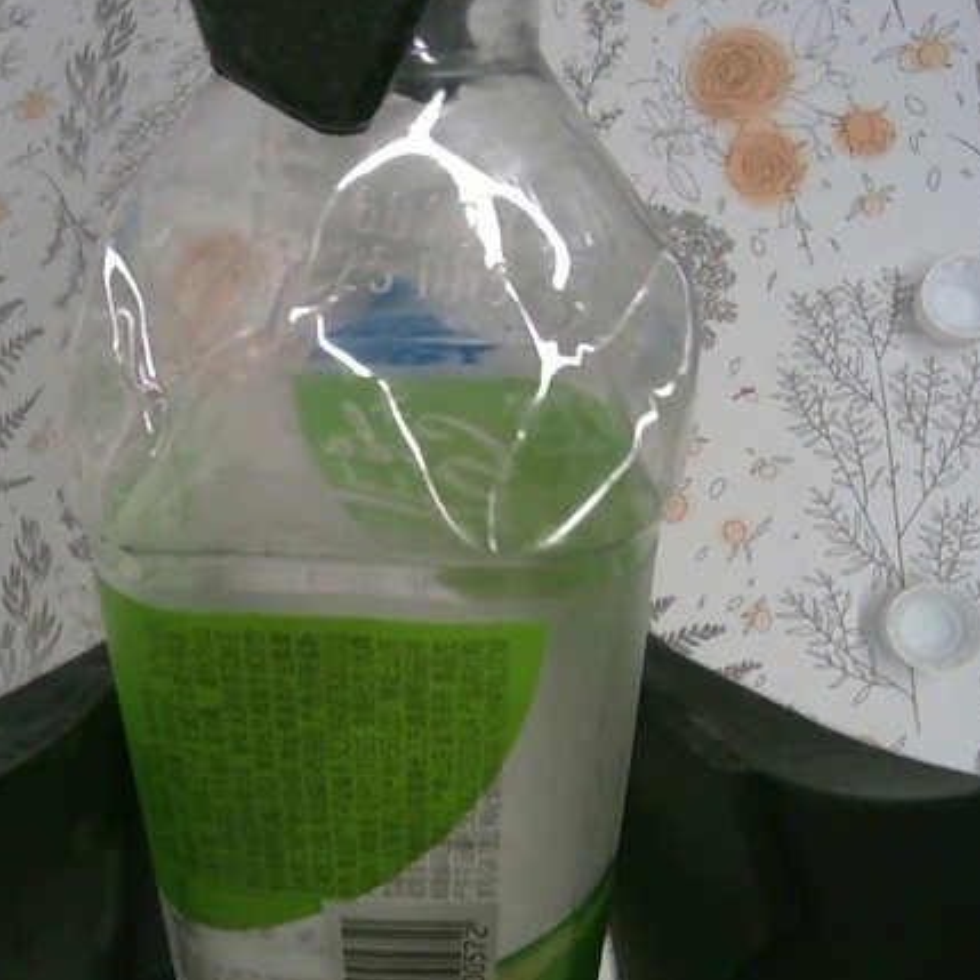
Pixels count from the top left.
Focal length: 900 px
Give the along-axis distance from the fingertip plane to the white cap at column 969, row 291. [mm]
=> 183 millimeters.
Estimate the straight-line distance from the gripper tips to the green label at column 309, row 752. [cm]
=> 7.4 centimeters.
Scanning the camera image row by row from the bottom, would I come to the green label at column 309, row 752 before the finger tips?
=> Yes.
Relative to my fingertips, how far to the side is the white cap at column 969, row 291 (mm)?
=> Right by 209 millimeters.
